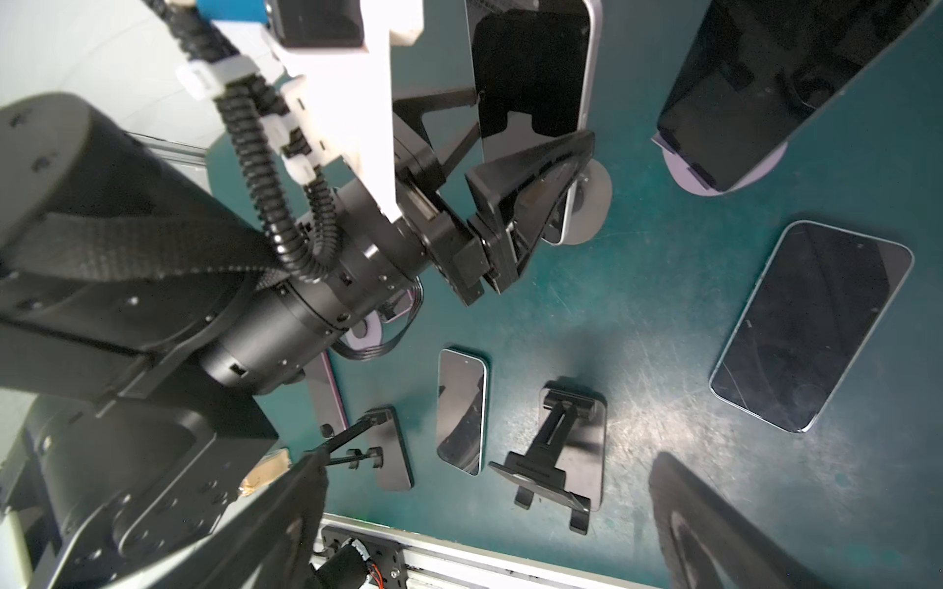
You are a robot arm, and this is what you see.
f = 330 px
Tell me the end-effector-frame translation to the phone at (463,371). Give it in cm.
The hand-frame displacement from the fingertips to the phone at (463,371) is 2.7 cm left, 19.2 cm down and 27.1 cm forward.

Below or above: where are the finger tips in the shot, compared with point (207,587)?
In the shot, the finger tips are above point (207,587).

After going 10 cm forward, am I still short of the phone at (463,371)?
yes

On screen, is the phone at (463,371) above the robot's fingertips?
Yes.

